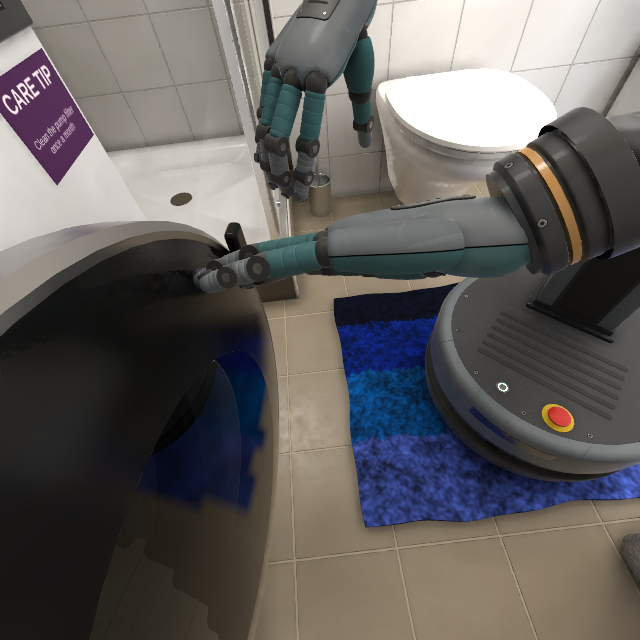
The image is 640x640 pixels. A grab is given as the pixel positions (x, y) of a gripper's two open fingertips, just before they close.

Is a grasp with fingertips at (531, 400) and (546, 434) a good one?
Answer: No

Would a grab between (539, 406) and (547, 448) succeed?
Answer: No

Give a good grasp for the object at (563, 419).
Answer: [[550, 401], [565, 433]]

